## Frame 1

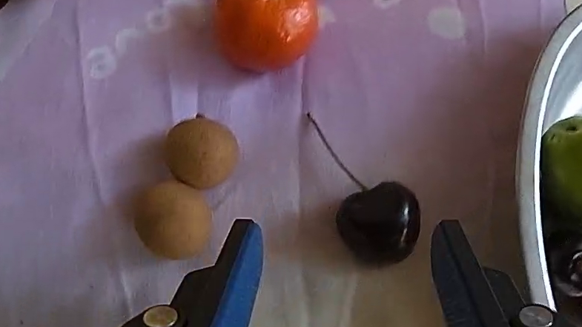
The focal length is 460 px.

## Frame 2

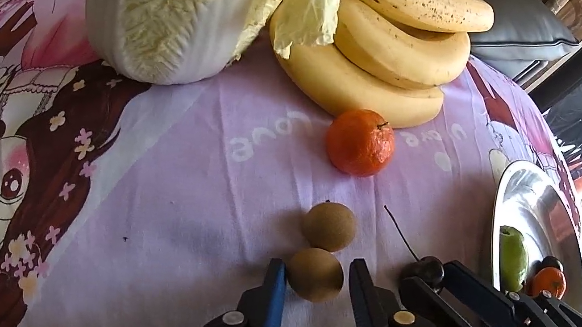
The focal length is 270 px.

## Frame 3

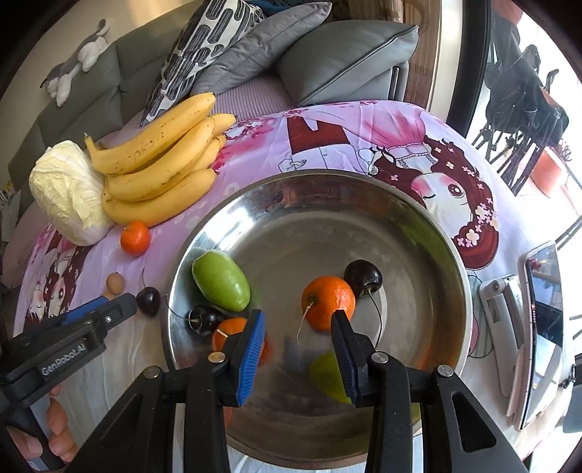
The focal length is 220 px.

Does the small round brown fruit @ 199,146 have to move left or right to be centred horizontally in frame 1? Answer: Right
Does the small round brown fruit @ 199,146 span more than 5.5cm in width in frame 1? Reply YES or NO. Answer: NO
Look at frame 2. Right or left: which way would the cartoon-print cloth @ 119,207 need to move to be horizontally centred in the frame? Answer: Right
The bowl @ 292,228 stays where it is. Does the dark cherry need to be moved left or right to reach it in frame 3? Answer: Right
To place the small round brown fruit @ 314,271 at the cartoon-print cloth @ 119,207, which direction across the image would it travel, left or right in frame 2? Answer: Left
